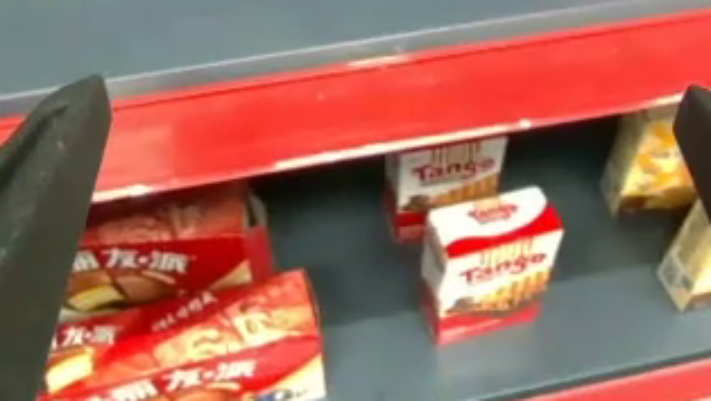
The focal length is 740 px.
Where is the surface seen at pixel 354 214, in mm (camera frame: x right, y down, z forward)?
(-1, 12, 752)

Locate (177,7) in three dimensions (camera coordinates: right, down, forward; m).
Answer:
(-0.080, -0.087, 0.331)

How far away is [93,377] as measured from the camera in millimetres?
559

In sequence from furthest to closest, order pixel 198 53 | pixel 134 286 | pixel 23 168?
pixel 134 286 → pixel 198 53 → pixel 23 168

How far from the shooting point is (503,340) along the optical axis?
687 mm

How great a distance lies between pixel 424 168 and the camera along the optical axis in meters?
0.673

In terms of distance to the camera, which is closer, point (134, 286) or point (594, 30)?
point (594, 30)

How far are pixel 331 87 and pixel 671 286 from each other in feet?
1.666

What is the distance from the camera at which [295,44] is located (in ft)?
1.044

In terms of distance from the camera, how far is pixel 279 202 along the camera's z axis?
2.484 feet

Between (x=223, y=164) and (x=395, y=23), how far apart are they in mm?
99

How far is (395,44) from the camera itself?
0.322 m

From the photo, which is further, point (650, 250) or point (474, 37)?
point (650, 250)

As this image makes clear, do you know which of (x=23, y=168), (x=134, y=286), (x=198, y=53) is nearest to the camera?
(x=23, y=168)

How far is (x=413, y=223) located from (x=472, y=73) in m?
0.400

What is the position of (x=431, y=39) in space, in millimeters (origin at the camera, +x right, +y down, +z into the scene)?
(34, -71, 324)

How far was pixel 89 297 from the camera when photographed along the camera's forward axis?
2.146 feet

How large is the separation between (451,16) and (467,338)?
1.370ft

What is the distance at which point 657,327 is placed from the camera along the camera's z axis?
2.290 ft

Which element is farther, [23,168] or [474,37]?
[474,37]

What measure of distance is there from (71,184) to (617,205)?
28.30 inches

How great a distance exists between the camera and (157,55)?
1.023 feet

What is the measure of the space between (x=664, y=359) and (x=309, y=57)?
0.510m
